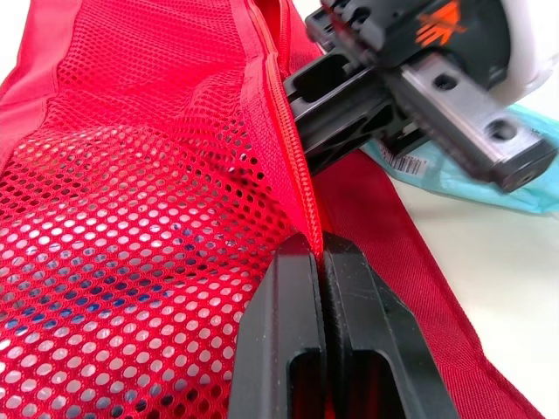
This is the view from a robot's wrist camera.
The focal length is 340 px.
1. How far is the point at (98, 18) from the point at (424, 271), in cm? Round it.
About 22 cm apart.
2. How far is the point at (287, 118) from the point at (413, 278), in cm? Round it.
About 8 cm apart.
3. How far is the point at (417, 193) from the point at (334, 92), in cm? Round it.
About 8 cm apart.
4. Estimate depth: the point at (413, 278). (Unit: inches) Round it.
I'd say 5 in.
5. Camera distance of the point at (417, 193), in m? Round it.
I'd estimate 0.16 m.
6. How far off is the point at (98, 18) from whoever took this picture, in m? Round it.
That's 0.19 m.
